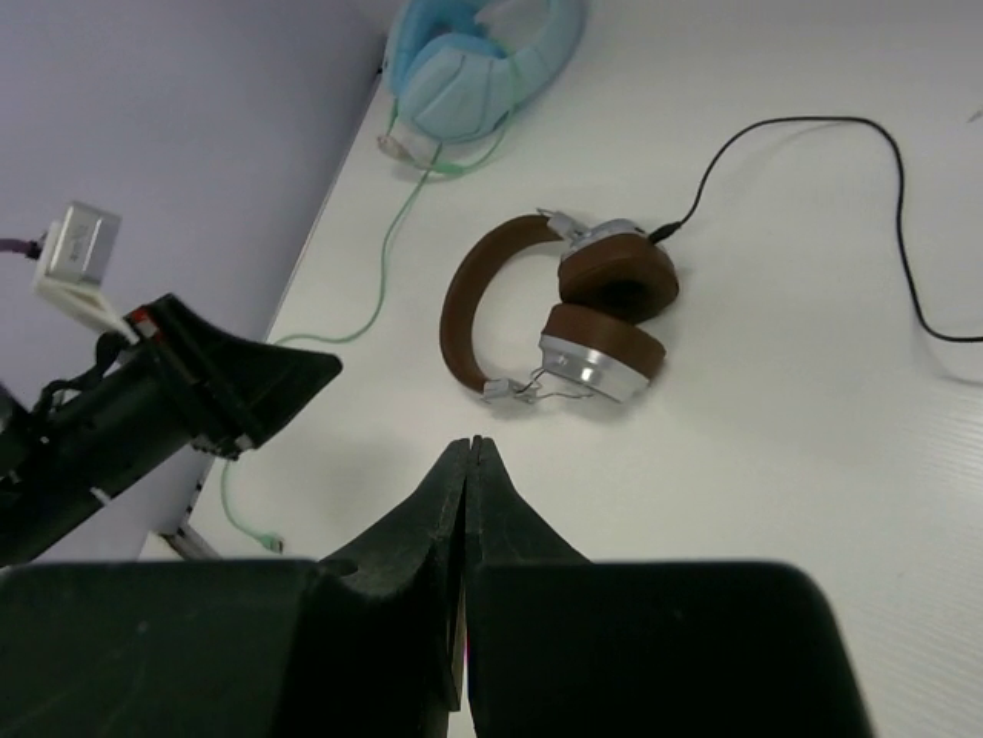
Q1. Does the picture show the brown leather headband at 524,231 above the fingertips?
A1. Yep

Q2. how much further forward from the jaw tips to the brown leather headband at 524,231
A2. 32.9 cm

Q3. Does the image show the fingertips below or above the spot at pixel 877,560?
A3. Above

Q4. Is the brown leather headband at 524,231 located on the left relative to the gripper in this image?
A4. Nope

